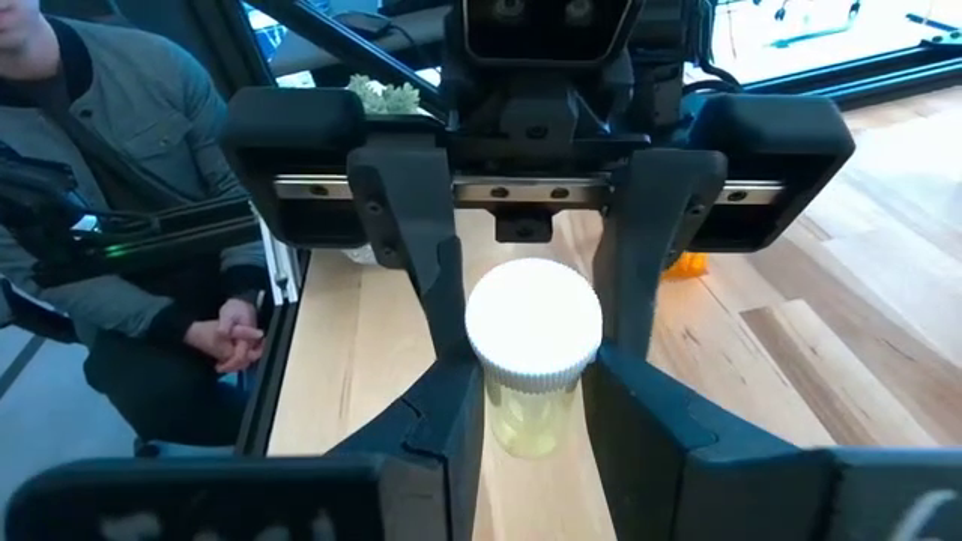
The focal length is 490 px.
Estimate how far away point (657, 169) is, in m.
0.15
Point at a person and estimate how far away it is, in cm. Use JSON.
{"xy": [105, 196], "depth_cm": 79.4}
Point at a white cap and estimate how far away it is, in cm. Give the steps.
Position in the image: (534, 319)
Edges: (466, 326), (602, 326)
Size in the image = 602 - 466 = 136 px
Real size ≈ 2.5 cm
Depth = focal length * real size / size in the image = 490 * 2.5 / 136 = 9.0 cm
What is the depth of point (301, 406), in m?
0.32
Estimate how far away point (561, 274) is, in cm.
9.7
